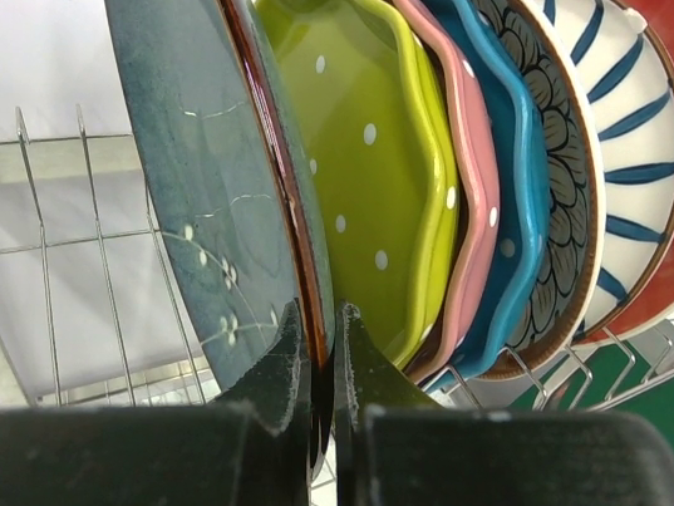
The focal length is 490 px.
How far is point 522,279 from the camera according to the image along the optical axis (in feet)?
0.564

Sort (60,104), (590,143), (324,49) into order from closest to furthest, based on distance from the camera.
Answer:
1. (590,143)
2. (324,49)
3. (60,104)

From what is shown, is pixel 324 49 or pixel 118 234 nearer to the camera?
pixel 324 49

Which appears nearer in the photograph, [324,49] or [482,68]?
[482,68]

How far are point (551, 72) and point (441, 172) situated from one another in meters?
0.056

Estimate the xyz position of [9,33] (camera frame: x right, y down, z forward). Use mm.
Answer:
(-167, -112, 244)

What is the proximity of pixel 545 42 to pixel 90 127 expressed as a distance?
259mm

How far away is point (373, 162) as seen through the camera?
172 millimetres

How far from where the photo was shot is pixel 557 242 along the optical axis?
182 mm

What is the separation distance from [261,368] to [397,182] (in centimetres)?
8.8

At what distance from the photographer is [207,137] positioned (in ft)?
0.586

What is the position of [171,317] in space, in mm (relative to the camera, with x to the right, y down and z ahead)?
(-162, 63, 480)

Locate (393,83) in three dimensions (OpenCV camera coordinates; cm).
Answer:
(1.8, -5.6, 16.0)

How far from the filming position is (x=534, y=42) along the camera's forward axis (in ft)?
0.530

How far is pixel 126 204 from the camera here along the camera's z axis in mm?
352

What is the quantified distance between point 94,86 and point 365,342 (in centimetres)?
25.6

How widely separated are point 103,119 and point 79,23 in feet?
0.193

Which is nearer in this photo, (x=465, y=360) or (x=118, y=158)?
(x=465, y=360)

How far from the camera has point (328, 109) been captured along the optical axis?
195 mm

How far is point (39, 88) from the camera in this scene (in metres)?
0.269

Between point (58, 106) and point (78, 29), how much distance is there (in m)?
0.048

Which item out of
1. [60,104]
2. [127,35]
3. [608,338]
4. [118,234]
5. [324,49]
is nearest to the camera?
[127,35]

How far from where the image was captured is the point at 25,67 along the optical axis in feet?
0.848
